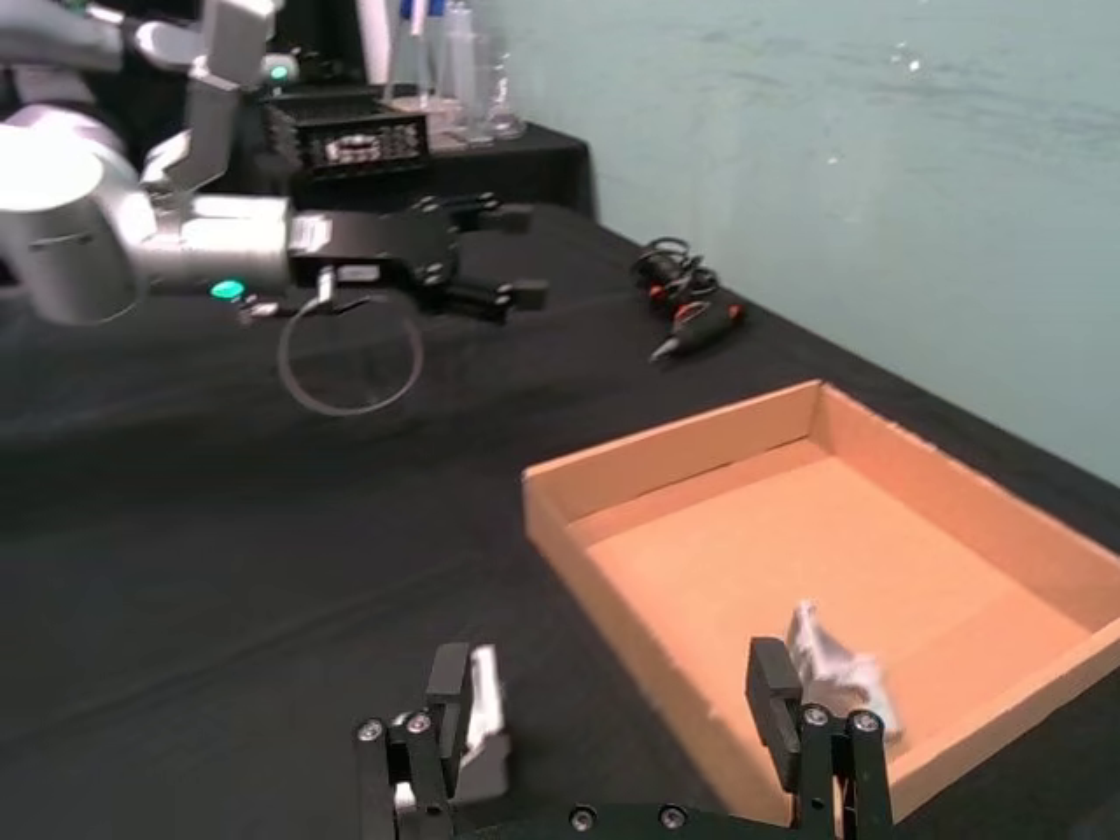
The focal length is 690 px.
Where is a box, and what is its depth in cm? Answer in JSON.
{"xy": [690, 529], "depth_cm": 36.7}
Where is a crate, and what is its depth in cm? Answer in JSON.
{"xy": [333, 135], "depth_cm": 109.5}
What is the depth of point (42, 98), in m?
1.402
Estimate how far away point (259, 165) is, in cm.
118.2
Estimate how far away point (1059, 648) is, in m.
0.305
